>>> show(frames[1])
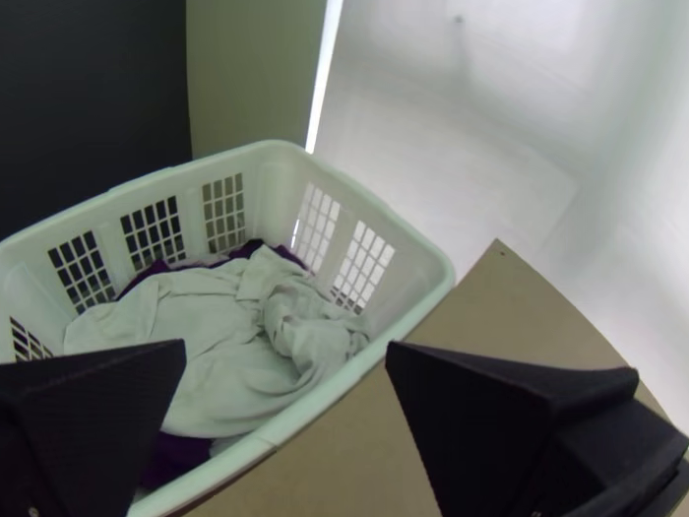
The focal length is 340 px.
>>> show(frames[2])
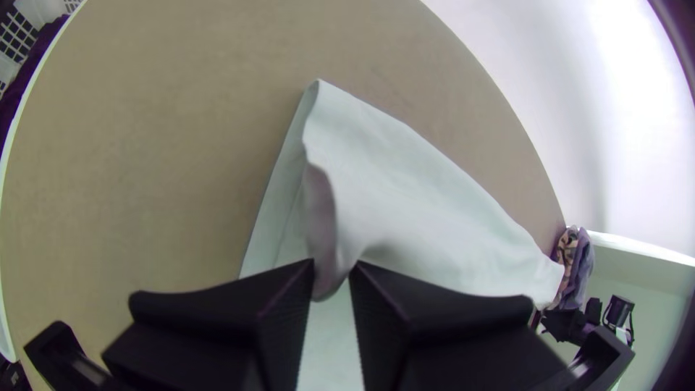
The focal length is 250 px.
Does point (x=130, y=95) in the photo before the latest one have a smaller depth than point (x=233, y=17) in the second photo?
no
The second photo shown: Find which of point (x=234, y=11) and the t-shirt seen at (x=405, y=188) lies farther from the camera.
the t-shirt seen at (x=405, y=188)
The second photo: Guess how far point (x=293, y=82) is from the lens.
0.167 m
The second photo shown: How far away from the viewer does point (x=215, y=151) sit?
0.151 m
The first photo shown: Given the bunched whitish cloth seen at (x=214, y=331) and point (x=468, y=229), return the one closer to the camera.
the bunched whitish cloth seen at (x=214, y=331)
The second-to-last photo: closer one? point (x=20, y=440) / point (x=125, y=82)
point (x=20, y=440)
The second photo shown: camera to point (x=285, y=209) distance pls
0.173 m
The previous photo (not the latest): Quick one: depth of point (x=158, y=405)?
0.077 m
